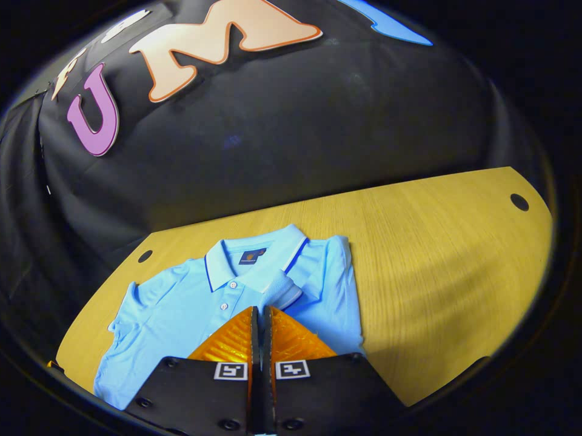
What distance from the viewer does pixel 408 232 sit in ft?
0.763

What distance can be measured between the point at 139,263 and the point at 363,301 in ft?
1.693

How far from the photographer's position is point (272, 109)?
0.280 m

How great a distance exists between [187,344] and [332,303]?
7.00 inches

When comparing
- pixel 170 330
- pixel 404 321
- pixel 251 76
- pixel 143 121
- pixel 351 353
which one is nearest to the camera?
pixel 351 353

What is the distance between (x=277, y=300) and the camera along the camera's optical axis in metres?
0.157

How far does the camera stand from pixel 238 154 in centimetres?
33.7

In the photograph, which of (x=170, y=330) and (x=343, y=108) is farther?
(x=343, y=108)

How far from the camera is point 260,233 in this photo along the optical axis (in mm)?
346

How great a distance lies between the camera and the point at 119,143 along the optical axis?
29.1 centimetres

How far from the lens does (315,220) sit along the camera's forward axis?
13.00 inches

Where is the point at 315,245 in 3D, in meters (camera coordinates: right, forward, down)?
(0.036, 0.273, 0.044)

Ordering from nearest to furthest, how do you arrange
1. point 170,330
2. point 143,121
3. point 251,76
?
point 170,330, point 251,76, point 143,121

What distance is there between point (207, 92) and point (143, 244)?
20.87 inches

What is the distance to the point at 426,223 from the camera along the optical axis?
0.233m

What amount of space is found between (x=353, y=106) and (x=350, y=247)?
0.258 metres

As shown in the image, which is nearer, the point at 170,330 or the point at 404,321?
the point at 404,321

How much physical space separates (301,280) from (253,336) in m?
0.137

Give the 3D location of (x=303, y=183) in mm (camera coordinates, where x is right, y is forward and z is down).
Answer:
(25, 373, -77)

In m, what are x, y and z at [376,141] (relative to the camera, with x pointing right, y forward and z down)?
(0.157, 0.300, -0.154)

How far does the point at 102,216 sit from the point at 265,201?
1.961ft

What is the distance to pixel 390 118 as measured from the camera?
0.876ft

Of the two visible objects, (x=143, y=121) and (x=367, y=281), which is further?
(x=143, y=121)
